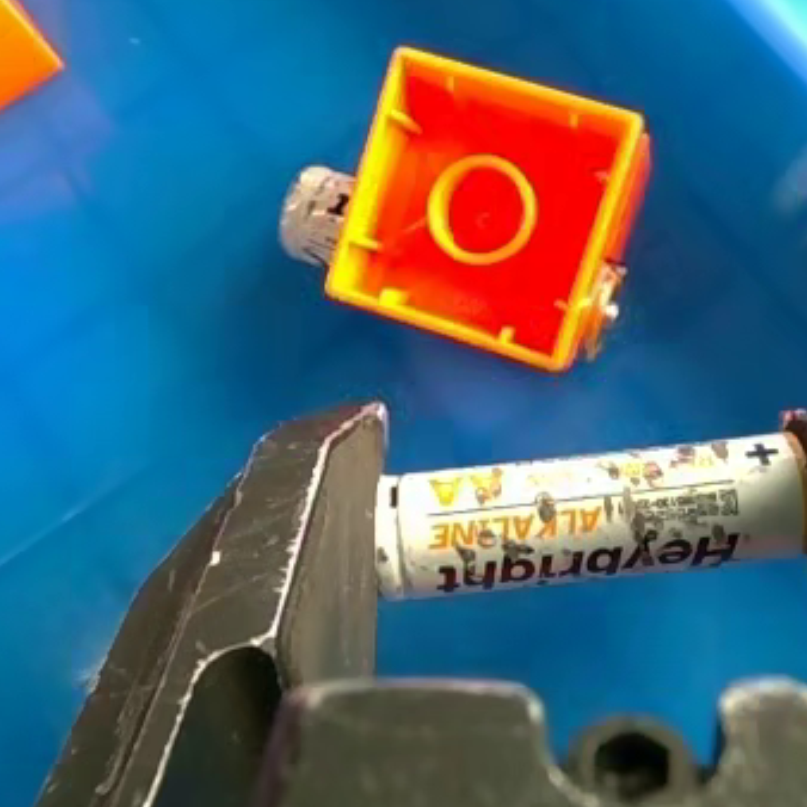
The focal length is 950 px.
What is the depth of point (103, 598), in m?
0.15
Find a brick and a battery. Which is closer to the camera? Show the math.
Brick: pixel (483, 208), depth ≈ 14.1 cm
Battery: pixel (590, 516), depth ≈ 10.2 cm
Depths: 10.2 < 14.1
Closer to the camera: battery
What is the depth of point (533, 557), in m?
0.10
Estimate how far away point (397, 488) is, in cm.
10.5
